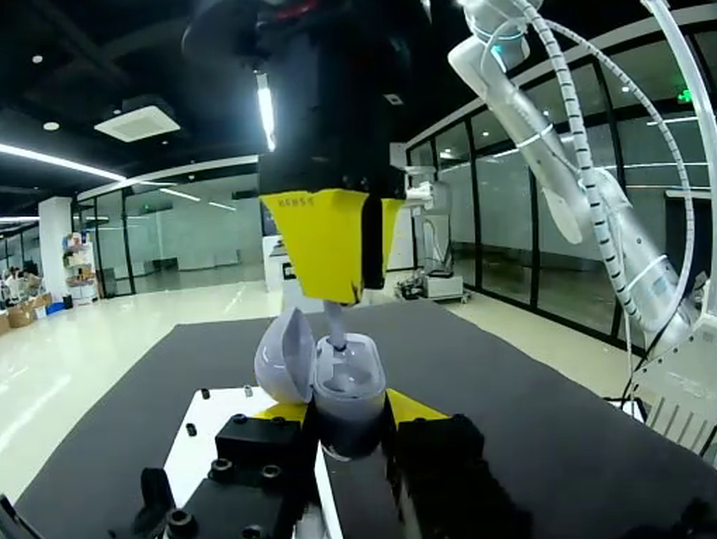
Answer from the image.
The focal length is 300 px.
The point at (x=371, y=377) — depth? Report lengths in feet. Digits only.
0.3

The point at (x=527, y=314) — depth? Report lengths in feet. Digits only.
8.3

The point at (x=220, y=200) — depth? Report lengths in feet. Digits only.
15.1

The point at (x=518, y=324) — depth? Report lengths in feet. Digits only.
7.6

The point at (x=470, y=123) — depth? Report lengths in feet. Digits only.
10.5

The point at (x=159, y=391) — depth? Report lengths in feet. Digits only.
1.1

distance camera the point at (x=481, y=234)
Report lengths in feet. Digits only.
11.1

